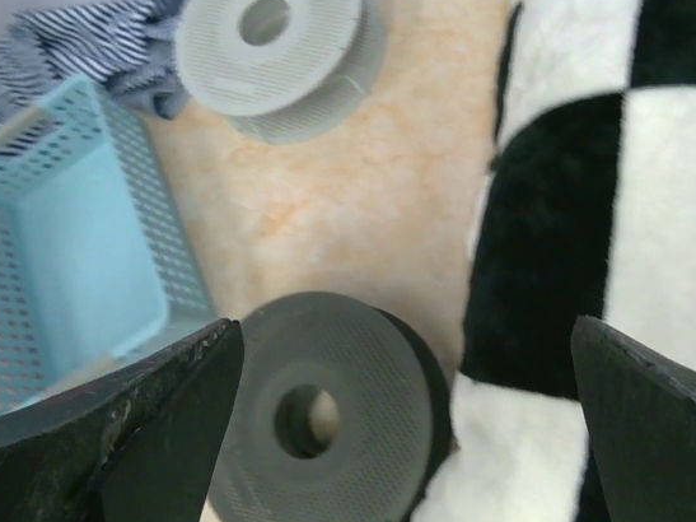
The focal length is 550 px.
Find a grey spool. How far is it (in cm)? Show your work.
Position in the image: (280, 31)
Endpoints: (177, 43), (384, 43)
Span in the image = 384 - 177 = 207 px
Actual span: about 20.6 cm
Distance = focal length * actual span / span in the image = 550 * 20.6 / 207 = 54.7 cm
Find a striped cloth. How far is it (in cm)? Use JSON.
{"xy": [104, 41], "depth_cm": 64.2}
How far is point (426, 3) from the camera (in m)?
0.556
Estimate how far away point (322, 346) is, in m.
0.425
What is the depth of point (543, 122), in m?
0.305
